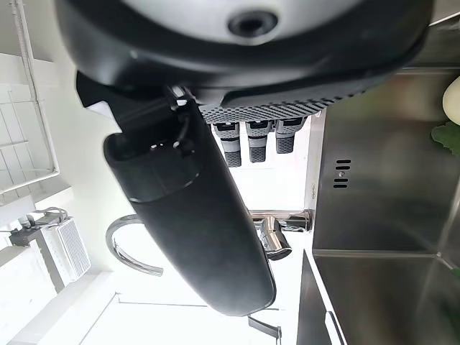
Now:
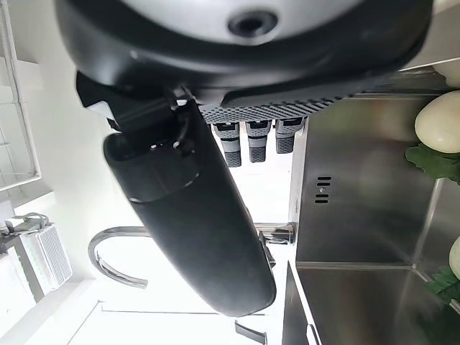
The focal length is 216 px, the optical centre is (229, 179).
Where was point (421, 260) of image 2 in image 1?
[446, 248]
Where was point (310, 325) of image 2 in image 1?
[329, 312]
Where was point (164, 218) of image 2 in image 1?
on the gripper
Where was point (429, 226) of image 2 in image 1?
[455, 212]
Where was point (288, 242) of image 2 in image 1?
[304, 230]
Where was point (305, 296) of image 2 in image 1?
[323, 284]
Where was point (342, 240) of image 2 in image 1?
[362, 227]
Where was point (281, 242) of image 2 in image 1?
[296, 230]
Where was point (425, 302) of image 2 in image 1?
[450, 291]
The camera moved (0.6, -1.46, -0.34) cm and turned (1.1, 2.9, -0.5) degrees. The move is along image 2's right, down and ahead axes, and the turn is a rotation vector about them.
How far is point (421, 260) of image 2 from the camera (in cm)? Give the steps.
Same point in image 1: (446, 248)
Lens distortion: small
With the camera's turn undone = (446, 248) rotated by (-1.1, -2.9, 0.5) degrees = (426, 251)
Parallax in y = 251 - 260 = -9 px, too small to triangulate
Depth ~ 32.7 cm
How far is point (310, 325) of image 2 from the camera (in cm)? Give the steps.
Same point in image 1: (329, 312)
Lens distortion: small
With the camera's turn undone = (329, 312) rotated by (-1.1, -2.9, 0.5) degrees = (316, 316)
Parallax in y = 316 - 325 = -9 px, too small to triangulate
Depth ~ 30.4 cm
